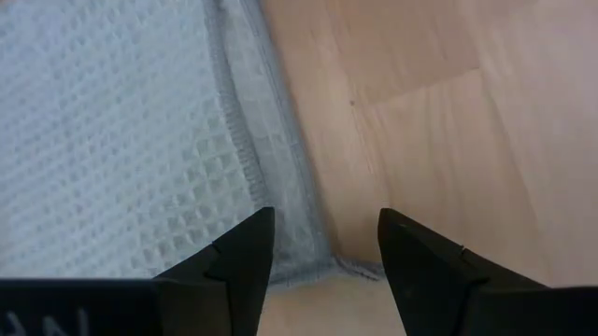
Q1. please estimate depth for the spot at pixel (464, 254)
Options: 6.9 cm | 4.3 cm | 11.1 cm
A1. 6.9 cm

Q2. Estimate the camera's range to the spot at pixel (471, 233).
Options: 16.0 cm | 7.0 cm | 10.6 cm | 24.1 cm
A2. 10.6 cm

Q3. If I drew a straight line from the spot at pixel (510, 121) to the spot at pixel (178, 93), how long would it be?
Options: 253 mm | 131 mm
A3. 131 mm

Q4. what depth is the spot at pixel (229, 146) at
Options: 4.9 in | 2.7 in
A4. 4.9 in

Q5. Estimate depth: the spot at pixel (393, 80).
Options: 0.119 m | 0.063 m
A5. 0.119 m

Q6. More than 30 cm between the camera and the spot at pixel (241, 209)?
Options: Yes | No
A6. No

